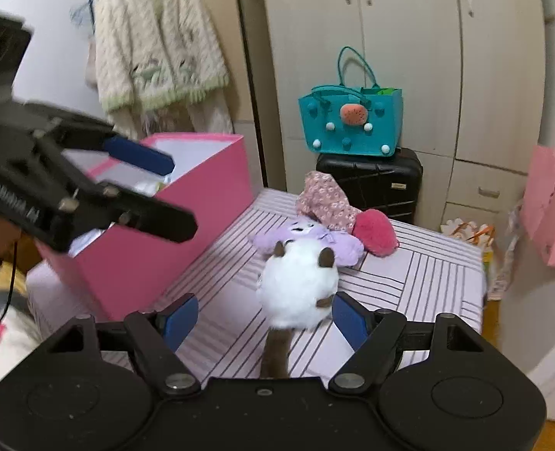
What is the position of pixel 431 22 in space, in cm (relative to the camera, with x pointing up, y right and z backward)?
(65.1, 50.2, -64.9)

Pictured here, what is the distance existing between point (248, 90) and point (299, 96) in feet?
1.002

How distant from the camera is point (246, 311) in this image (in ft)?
0.896

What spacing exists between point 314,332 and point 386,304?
0.262 feet

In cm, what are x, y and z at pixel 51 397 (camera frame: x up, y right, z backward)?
(-3.8, -5.0, -4.0)

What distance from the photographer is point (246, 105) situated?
1227mm

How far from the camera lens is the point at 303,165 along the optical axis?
1165 mm

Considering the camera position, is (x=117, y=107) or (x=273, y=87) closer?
(x=117, y=107)

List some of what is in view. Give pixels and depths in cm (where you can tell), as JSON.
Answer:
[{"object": "pink box", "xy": [188, 266], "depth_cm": 33.4}, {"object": "floral pink cloth", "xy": [324, 200], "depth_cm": 32.3}, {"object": "purple plush", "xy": [307, 232]}, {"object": "red plush", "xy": [376, 232], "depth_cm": 31.3}]

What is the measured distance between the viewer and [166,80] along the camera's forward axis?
2.989 ft

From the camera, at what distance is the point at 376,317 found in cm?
10.6

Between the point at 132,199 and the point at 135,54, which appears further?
the point at 135,54

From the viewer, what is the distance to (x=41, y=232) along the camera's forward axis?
7.8 centimetres

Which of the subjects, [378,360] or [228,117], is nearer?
[378,360]

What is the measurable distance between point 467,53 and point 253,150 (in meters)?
1.034

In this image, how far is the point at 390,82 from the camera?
0.837m

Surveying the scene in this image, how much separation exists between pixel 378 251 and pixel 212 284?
0.626 feet

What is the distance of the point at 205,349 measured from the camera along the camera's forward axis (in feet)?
0.782
